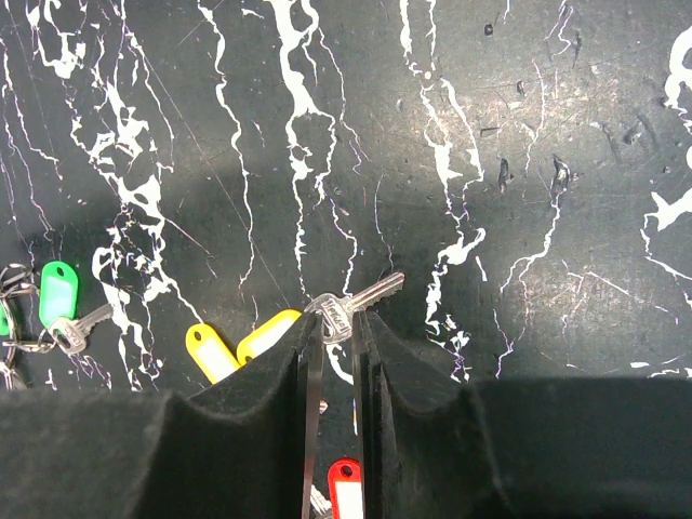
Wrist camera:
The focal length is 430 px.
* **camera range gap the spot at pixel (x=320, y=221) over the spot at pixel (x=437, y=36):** 3.0 cm
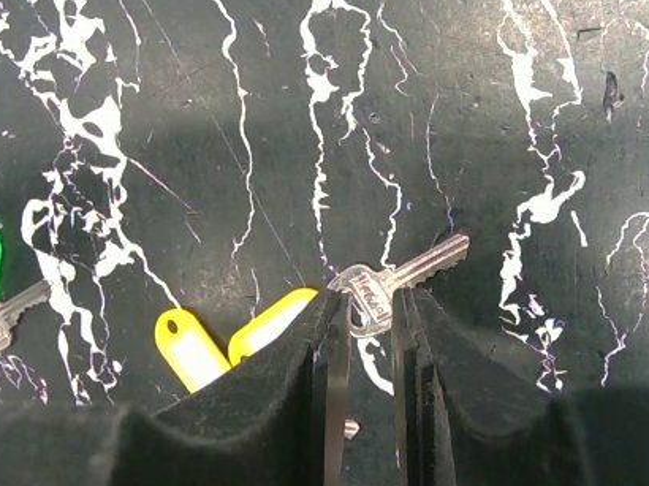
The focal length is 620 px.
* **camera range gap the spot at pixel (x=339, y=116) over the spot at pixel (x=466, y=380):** 11.4 cm
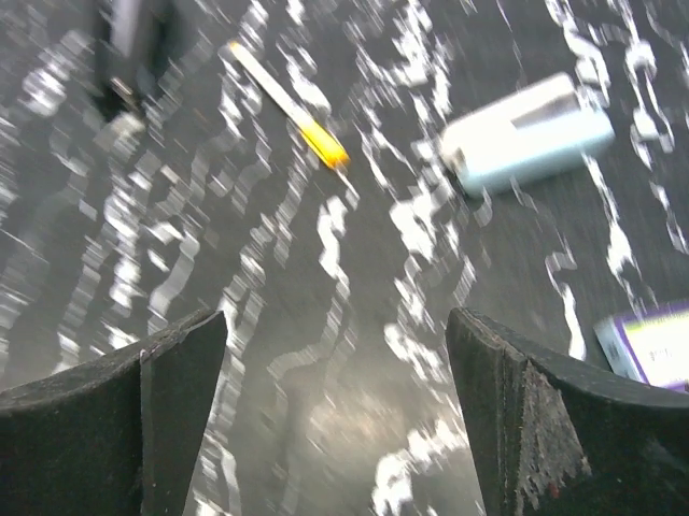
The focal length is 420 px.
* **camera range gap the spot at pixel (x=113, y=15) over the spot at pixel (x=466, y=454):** 12.5 cm
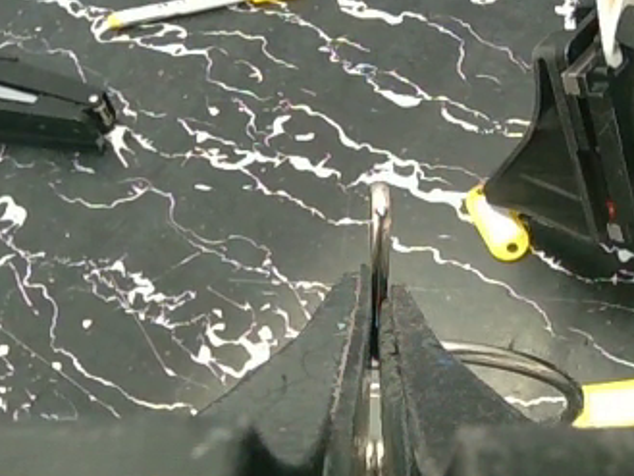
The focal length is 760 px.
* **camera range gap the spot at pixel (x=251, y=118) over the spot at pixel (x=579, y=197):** 12.8 cm
